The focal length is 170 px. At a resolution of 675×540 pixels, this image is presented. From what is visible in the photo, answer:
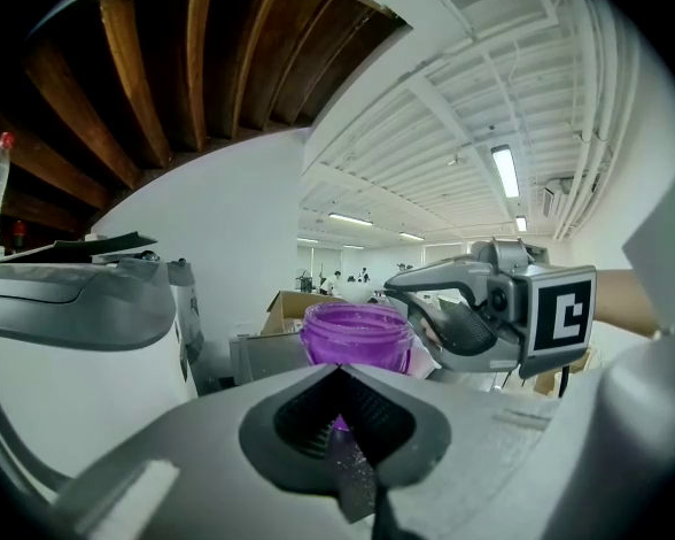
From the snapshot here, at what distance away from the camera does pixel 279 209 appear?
145.8 cm

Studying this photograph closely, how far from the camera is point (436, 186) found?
2.554 metres

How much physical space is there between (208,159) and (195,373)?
57.72 inches

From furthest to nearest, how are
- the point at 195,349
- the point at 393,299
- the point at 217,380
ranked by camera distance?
the point at 217,380 > the point at 195,349 > the point at 393,299

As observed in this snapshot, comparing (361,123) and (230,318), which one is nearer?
(230,318)

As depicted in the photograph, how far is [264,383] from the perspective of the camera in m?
0.072

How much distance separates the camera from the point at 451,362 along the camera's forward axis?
109 mm

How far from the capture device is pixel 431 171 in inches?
85.57

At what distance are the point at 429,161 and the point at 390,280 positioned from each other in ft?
8.421

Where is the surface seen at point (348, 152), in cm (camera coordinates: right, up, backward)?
(14.0, 149.9, -197.3)

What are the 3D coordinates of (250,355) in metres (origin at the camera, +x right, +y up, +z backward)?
(-0.220, -0.216, -0.382)

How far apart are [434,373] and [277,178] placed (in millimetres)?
1686

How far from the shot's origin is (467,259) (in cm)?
15.4

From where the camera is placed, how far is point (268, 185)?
136.0cm

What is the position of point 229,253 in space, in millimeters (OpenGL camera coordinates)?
(-850, 137, -1226)

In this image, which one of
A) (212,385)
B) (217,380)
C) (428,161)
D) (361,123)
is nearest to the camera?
(212,385)

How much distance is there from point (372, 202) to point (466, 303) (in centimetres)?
365.0

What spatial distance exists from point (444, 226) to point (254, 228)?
470.7cm

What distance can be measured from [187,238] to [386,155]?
232.8 centimetres

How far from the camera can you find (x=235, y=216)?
122.6 cm

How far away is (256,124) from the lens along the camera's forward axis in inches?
43.15

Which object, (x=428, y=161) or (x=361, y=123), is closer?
(x=361, y=123)

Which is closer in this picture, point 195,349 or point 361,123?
point 195,349
